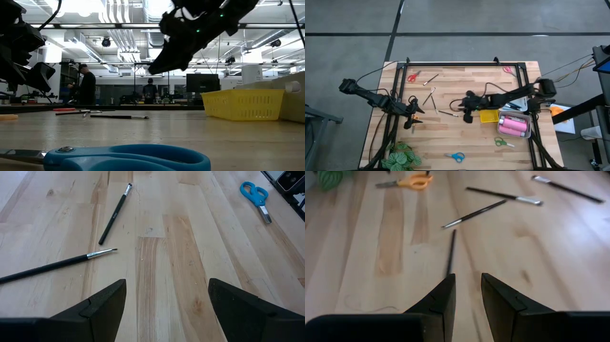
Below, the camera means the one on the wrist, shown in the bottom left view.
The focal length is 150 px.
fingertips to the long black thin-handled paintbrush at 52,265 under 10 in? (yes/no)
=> yes
